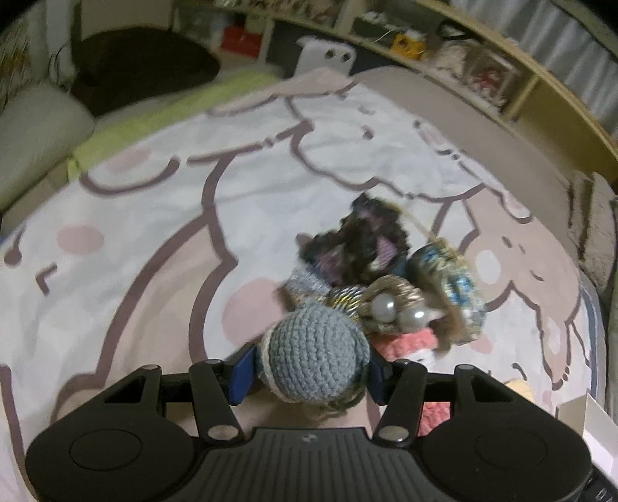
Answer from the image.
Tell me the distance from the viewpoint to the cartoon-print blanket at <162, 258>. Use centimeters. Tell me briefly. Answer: Maybe 20 cm.
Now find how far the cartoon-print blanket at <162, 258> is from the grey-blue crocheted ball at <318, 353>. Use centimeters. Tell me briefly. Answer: roughly 15 cm
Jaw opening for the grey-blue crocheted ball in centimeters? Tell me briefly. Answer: It measures about 5 cm.
